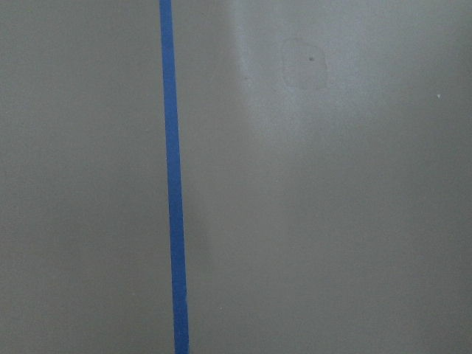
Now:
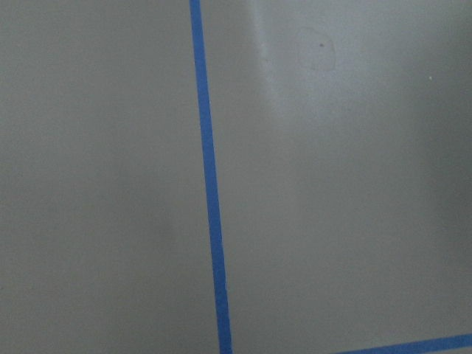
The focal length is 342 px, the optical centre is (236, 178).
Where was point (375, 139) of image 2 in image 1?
[370, 170]
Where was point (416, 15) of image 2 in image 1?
[424, 22]
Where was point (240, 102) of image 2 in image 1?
[213, 126]
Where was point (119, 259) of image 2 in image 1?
[68, 310]
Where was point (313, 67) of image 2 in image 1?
[300, 85]
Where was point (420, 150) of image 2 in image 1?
[424, 182]
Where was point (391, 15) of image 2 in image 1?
[395, 22]
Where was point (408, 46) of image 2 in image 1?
[413, 59]
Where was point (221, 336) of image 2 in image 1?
out of view
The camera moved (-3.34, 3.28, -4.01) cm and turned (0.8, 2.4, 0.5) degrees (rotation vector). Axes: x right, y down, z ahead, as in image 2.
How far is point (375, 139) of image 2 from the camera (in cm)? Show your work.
Same point in image 1: (370, 170)
Lens distortion: small
Corrected for the turn = (370, 170) rotated by (-0.8, -2.4, -0.5) degrees = (354, 174)
Parallax in y = 174 − 139 = 35 px
Pixels from centre = 174 − 178 = -4 px
Depth = (focal length × move down − pixels from centre × move ahead) / parallax = (342 × 3.28 − (-4) × (-4.01)) / 35 = (1121.76 − 16.04) / 35 = 1105.72 / 35 = 31.6 cm
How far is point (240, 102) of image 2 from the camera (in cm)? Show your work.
Same point in image 1: (213, 126)
Lens distortion: small
Corrected for the turn = (213, 126) rotated by (-0.8, -2.4, -0.5) degrees = (198, 131)
Parallax in x = 198 − 240 = -42 px
Pixels from centre = 198 − 236 = -38 px
Depth = (focal length × move right − pixels from centre × move ahead) / parallax = (342 × (-3.34) − (-38) × (-4.01)) / (-42) = (-1142.28 − 152.38) / (-42) = -1294.66 / (-42) = 30.8 cm
